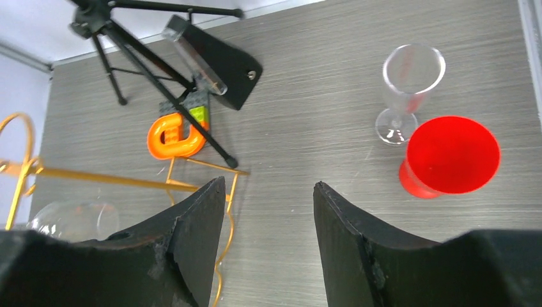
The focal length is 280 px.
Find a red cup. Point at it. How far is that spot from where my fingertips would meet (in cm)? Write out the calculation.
Where the fingertips would meet: at (266, 185), depth ≈ 14.9 cm
Red cup: at (452, 160), depth ≈ 29.2 cm
Forward = object depth - fingertip depth = 29.2 - 14.9 = 14.3 cm
Right of the fingertips ≈ 19.5 cm
Down from the fingertips ≈ -1.1 cm
Distance = √(forward² + right² + down²) = √(14.3² + 19.5² + (-1.1)²) = 24.2 cm
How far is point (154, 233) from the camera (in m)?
0.076
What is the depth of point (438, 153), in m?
0.297
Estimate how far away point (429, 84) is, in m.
0.268
